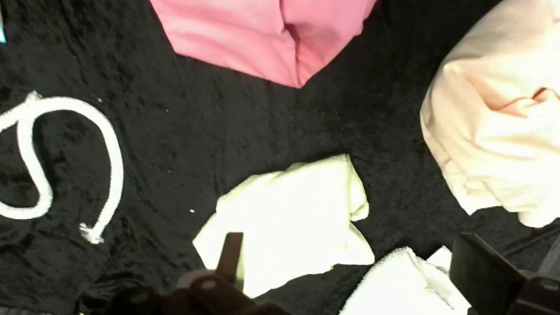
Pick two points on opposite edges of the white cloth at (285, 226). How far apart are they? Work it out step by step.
Physical size ≈ 22.2 cm
Opposite edges: (197, 252), (368, 203)
Size in pixels = sqrt((368 - 197)^2 + (252 - 203)^2) = 178 px
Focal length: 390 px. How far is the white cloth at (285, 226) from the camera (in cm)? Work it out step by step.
Depth = focal length * physical size / size in pixels = 390 * 22.2 / 178 = 48.6 cm
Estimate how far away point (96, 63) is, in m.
0.419
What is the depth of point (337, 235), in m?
0.483
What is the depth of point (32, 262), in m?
0.554
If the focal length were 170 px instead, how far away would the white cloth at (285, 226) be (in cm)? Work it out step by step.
Depth = focal length * physical size / size in pixels = 170 * 22.2 / 178 = 21.2 cm
